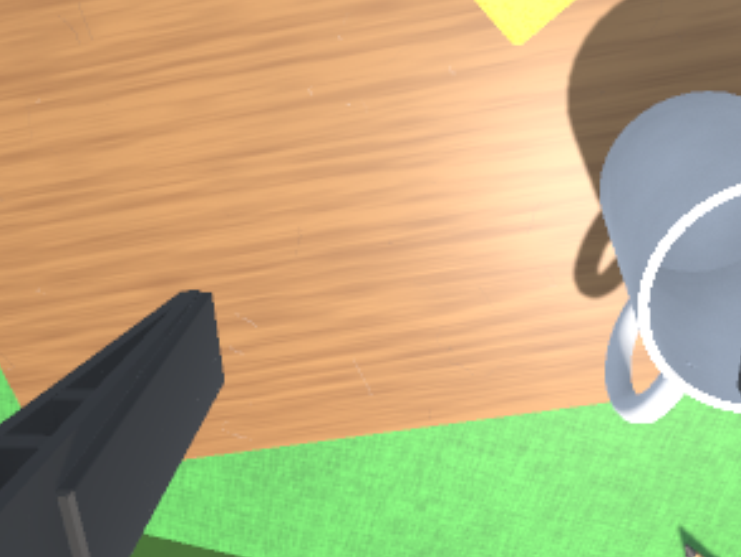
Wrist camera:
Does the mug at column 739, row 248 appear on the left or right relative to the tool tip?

right

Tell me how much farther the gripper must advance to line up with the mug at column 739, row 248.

17 cm

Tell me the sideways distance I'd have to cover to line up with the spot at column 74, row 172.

17 cm to the left

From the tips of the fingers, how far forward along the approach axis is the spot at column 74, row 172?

18 cm

